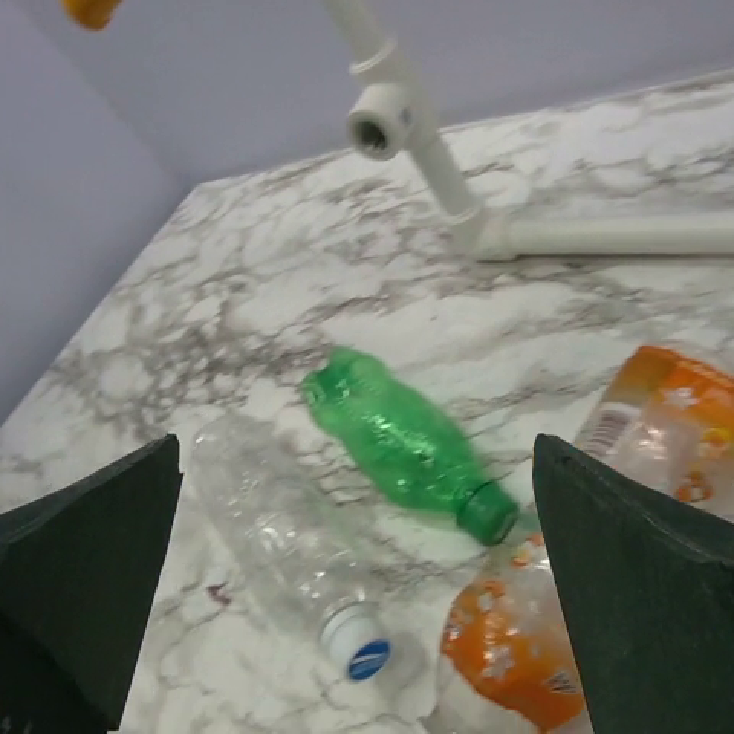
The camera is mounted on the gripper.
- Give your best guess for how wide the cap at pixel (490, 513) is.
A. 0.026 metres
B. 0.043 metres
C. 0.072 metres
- A
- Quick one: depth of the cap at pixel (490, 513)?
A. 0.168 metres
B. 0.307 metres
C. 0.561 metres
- B
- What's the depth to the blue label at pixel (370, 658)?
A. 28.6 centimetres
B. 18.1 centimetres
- A
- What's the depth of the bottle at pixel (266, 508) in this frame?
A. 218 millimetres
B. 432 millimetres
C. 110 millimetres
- B
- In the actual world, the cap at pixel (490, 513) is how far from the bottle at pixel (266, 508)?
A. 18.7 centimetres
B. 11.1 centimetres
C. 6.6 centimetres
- A
